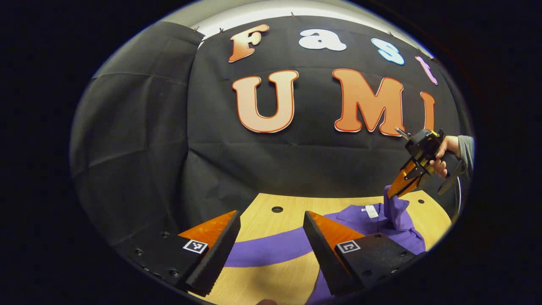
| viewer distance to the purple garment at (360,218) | 0.462 m. |
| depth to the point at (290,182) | 0.712 m. |
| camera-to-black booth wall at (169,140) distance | 0.575 m. |
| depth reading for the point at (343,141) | 0.543 m. |
